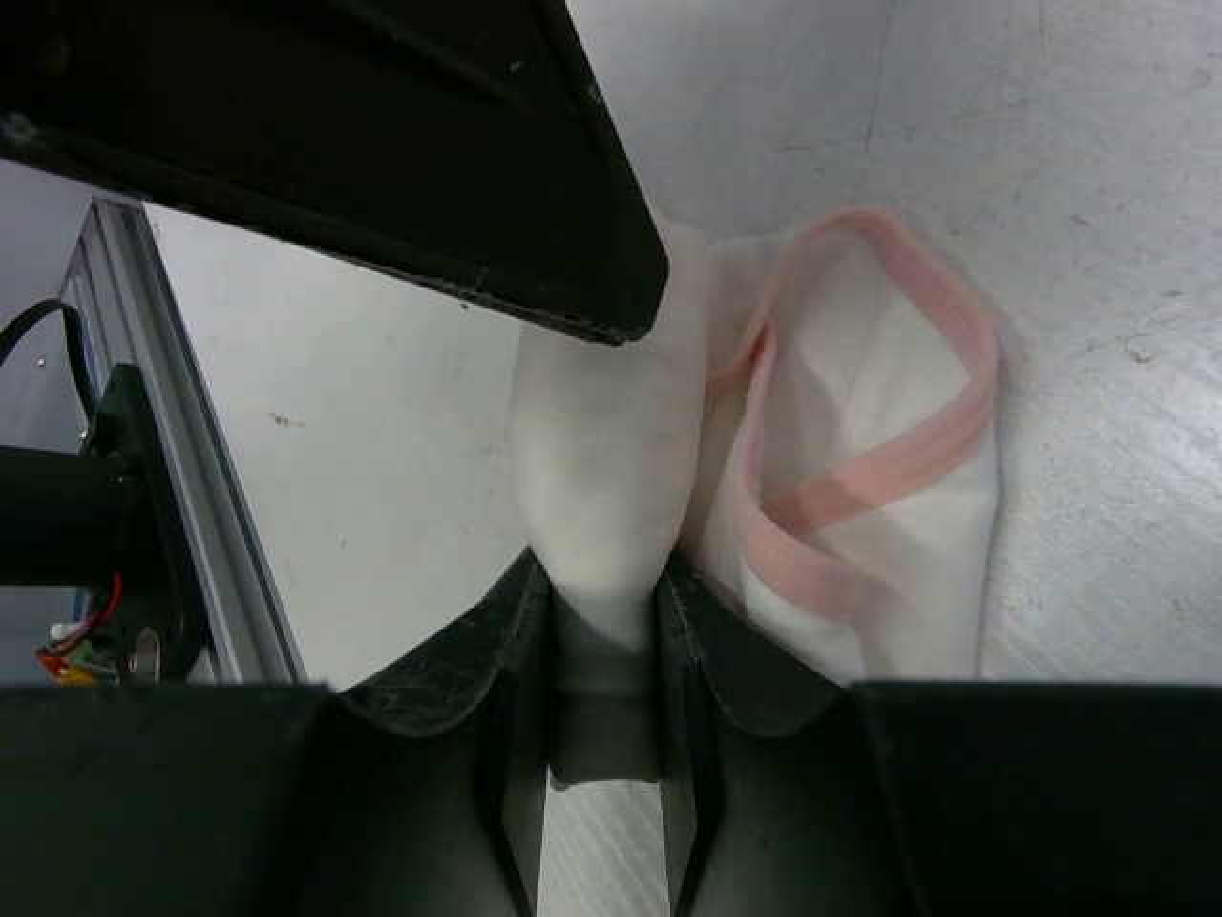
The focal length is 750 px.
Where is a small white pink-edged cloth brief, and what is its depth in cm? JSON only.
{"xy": [795, 428], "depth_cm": 13.8}
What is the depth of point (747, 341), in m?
0.142
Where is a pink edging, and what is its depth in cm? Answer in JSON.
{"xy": [808, 577], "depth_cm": 12.4}
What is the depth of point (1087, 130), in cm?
11.5
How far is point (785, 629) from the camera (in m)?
0.124
